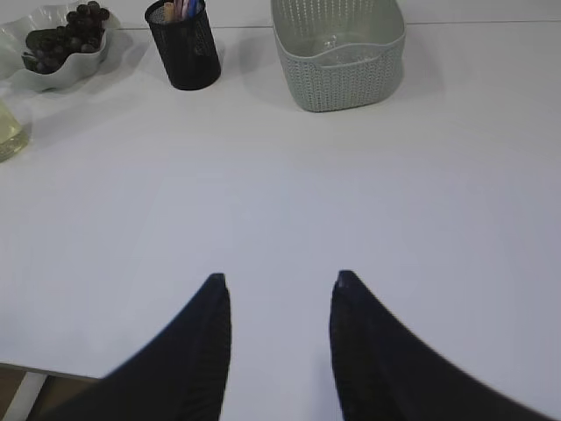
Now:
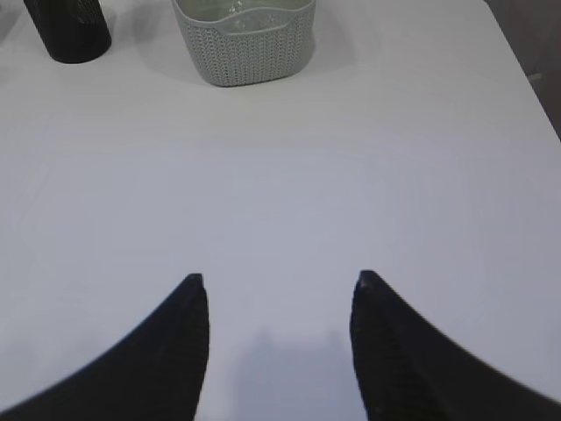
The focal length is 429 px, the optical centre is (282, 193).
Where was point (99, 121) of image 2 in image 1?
[208, 141]
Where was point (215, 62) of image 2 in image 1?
[309, 91]
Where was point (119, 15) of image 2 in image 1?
[228, 47]
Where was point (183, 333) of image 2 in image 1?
on the gripper
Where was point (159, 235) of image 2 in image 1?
[253, 242]
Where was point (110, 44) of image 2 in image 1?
[220, 73]
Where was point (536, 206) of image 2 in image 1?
out of view
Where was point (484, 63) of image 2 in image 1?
out of view
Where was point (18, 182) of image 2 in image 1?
[144, 190]
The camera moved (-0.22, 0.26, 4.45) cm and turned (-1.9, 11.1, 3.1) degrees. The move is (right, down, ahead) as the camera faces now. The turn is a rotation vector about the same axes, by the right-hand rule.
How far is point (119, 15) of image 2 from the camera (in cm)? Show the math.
Same point in image 1: (228, 47)
Lens distortion: small
With the camera's turn undone = (228, 47) rotated by (1.9, -11.1, -3.1) degrees = (130, 29)
Disparity in y = 29 - 15 = 14 px
Pixels from centre = 29 - 193 = -164 px
Depth = (focal length · move down - pixels from centre · move ahead) / disparity = (429 · 0.26 - (-164) · 4.45) / 14 = (111.54 - (-729.8)) / 14 = 841.34 / 14 = 60.1 cm
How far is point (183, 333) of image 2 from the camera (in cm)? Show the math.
Same point in image 1: it moves with the camera, so can't triangulate
Estimated depth ≈ 9.2 cm
